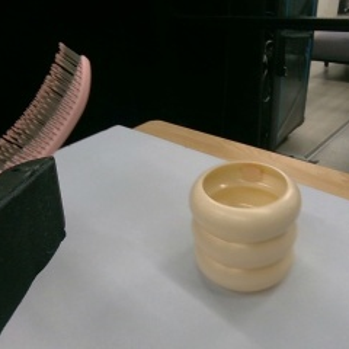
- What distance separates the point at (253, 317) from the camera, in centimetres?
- 28.0cm
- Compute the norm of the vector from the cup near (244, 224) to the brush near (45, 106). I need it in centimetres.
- 19.4cm
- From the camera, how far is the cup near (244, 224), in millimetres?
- 258mm
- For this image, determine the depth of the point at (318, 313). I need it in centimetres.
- 27.7cm
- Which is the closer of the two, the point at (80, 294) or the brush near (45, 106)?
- The brush near (45, 106)
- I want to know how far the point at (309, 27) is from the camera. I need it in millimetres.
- 1046mm
